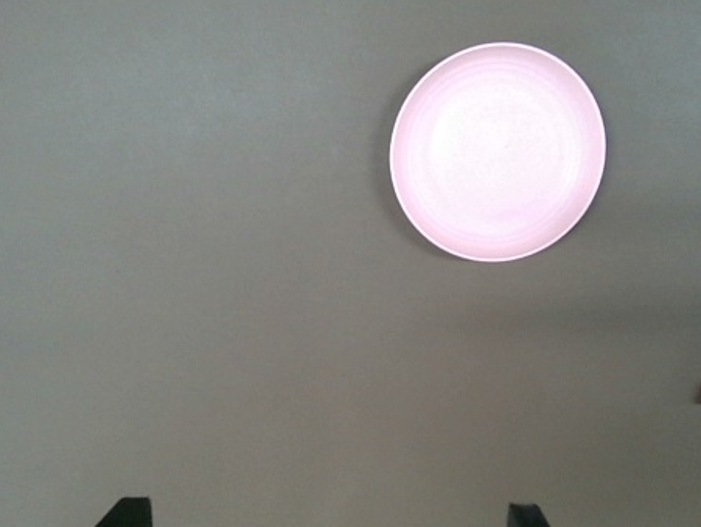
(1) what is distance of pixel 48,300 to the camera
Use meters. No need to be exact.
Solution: 0.67 m.
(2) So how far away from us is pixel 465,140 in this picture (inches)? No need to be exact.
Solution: 23 in.
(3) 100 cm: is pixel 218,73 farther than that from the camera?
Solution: No.
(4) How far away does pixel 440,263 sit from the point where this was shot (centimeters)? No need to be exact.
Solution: 62 cm.
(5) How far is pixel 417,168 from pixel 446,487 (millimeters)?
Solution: 357 mm.
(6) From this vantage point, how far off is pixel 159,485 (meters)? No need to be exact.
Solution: 0.70 m.
